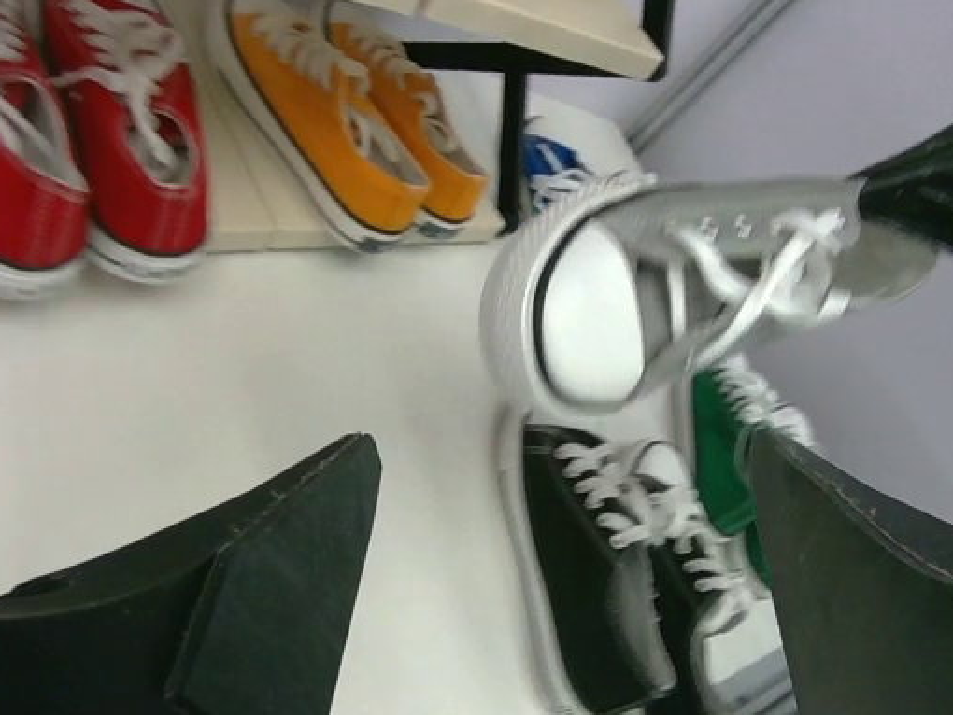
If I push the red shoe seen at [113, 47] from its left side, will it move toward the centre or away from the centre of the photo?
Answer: toward the centre
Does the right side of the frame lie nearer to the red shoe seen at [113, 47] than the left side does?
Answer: no
